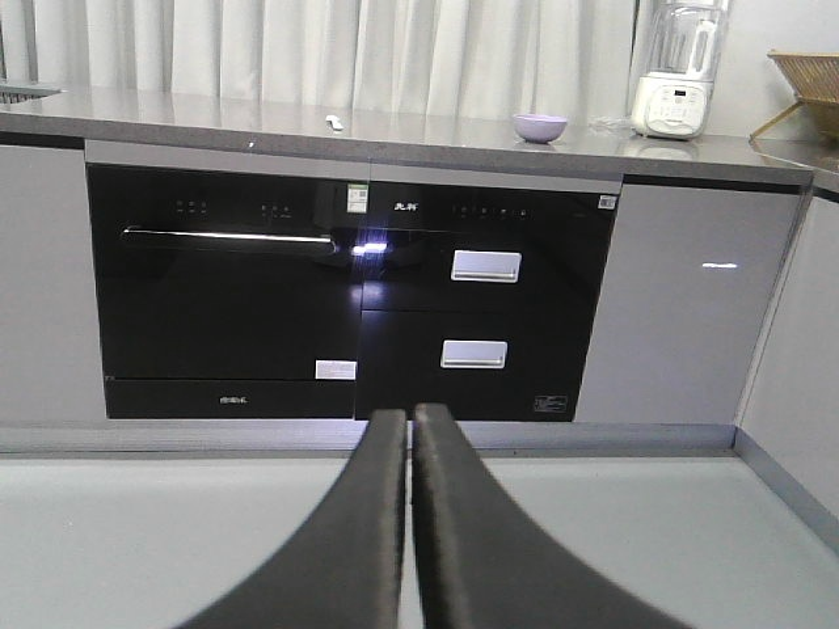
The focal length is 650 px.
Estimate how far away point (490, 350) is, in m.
1.618
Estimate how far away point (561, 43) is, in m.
1.967
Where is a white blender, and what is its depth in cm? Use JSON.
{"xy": [677, 81], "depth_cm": 178.5}
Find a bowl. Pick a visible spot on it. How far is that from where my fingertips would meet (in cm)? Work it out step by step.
Where the fingertips would meet: at (406, 448), depth ≈ 12.0 cm
Bowl: at (538, 127), depth ≈ 150.6 cm
Forward = object depth − fingertip depth = 150.6 − 12.0 = 138.6 cm
Right of the fingertips ≈ 30.6 cm
Down from the fingertips ≈ -39.8 cm
Total distance = √(forward² + right² + down²) = √(138.6² + 30.6² + (-39.8)²) = 147.4 cm
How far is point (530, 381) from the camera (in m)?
1.666
